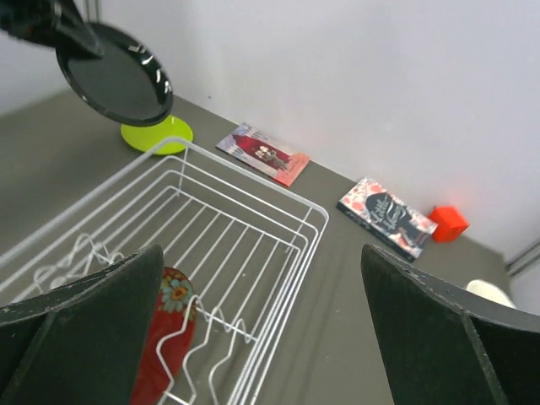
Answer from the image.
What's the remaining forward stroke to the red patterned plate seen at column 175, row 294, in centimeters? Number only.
9.2
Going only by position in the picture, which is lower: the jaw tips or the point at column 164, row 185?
the jaw tips
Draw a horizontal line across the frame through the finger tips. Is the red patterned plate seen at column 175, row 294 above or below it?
below
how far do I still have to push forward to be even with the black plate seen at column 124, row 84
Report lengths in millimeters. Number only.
331
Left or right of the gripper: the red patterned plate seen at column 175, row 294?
left
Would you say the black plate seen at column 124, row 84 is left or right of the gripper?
left
